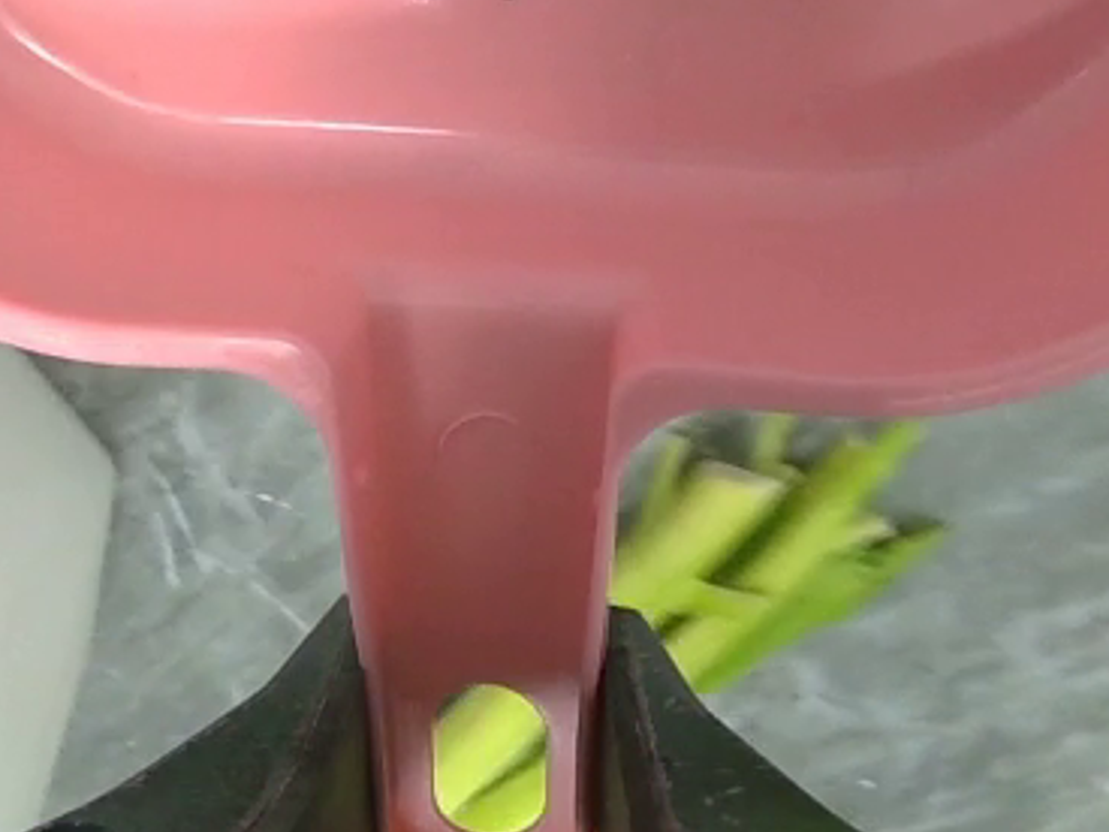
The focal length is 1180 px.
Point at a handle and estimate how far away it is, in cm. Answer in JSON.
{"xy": [468, 402], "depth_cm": 10.8}
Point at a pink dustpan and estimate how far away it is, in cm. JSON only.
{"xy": [528, 107], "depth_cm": 12.0}
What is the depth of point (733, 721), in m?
0.314
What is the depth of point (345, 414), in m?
0.103
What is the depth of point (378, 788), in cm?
11.7
